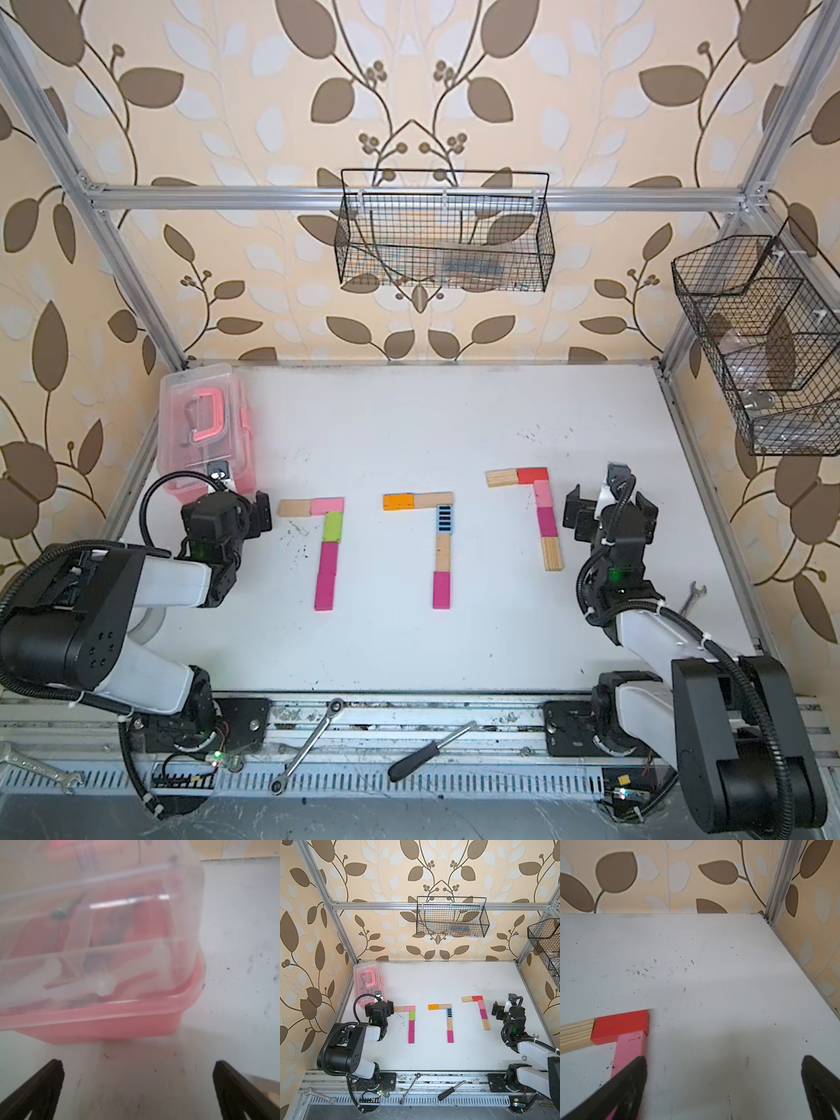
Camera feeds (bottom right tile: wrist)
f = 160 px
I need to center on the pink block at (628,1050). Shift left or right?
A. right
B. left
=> B. left
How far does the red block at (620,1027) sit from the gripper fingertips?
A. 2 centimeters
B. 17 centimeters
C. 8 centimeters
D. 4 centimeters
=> B. 17 centimeters
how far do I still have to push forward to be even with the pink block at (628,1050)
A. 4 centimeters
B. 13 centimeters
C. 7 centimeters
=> C. 7 centimeters
